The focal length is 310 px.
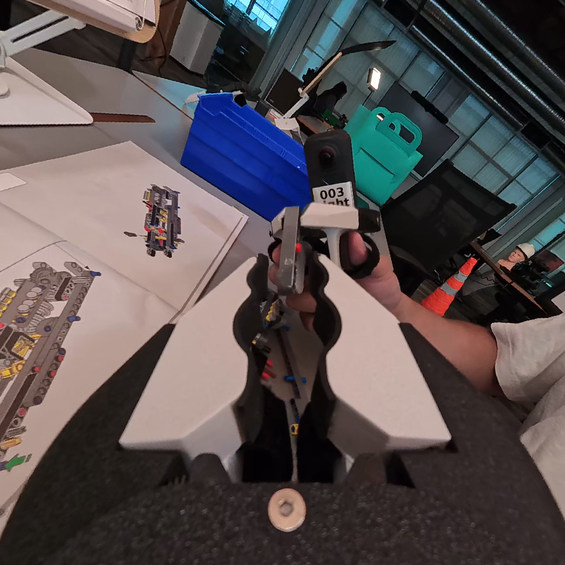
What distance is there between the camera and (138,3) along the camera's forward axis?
0.38 meters

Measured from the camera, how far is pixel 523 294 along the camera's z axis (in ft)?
9.21

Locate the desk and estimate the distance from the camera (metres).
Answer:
(127, 93), 0.598 metres

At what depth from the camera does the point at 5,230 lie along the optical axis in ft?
0.69

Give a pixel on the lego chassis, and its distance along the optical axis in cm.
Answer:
(288, 360), 30.5 cm

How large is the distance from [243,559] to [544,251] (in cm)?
508.0

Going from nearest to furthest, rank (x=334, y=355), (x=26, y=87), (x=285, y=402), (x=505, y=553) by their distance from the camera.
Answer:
(x=505, y=553) → (x=334, y=355) → (x=285, y=402) → (x=26, y=87)

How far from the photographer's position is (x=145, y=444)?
63 mm

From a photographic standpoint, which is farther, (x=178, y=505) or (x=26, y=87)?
(x=26, y=87)

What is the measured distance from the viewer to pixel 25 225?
0.725 feet

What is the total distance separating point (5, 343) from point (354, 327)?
0.19m

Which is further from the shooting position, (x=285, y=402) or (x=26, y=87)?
(x=26, y=87)

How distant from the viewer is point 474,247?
364.4 centimetres

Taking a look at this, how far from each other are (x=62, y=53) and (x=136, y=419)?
3.40 m

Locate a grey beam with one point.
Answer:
[288, 256]

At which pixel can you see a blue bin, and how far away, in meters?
[242, 153], 0.476 meters

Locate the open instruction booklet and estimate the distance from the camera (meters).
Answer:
(54,284), 0.209 meters

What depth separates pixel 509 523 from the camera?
0.05m

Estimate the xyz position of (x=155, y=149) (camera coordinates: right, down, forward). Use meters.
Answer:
(-0.194, -0.202, 0.491)

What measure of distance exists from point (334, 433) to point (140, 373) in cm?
5.0

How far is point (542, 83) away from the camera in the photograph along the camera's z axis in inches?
169.04

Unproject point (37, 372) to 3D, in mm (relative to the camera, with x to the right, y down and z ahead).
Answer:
(-135, 50, 173)
